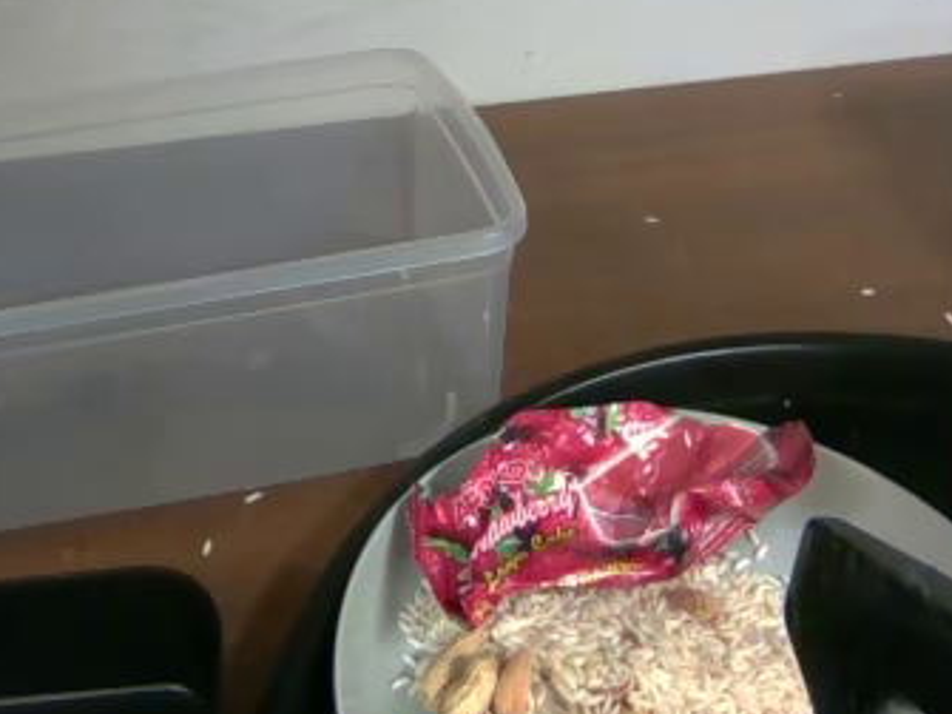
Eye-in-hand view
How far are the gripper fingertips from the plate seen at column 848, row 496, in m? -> about 0.250 m
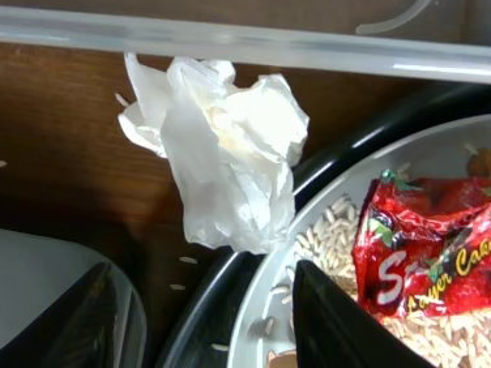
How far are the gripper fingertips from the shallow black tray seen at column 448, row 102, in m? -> about 0.099 m
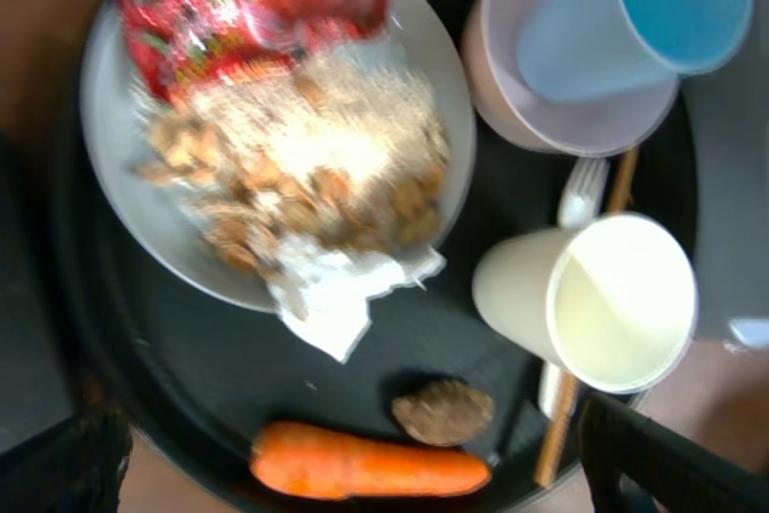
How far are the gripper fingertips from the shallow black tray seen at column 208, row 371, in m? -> about 0.162 m
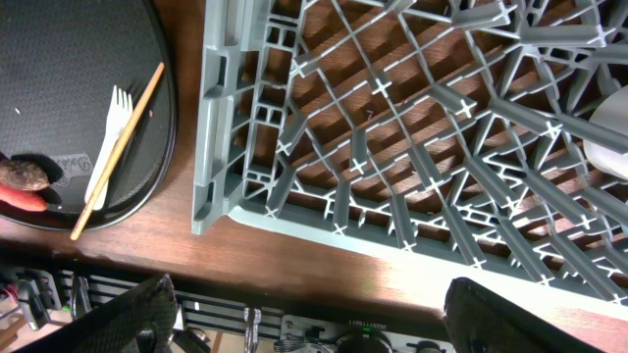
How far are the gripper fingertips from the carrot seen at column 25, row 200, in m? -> about 0.428 m
